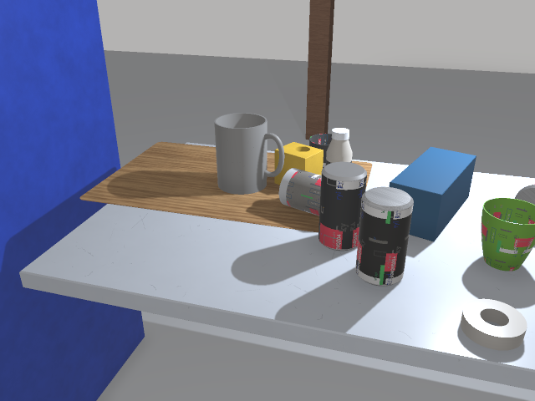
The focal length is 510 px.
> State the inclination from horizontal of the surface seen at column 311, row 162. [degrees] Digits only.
90
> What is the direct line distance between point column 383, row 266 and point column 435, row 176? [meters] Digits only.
0.225
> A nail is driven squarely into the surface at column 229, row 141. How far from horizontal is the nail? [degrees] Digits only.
0
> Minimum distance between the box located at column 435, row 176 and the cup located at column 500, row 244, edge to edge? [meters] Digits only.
0.059
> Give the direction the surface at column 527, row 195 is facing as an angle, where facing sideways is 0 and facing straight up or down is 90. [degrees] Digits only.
0
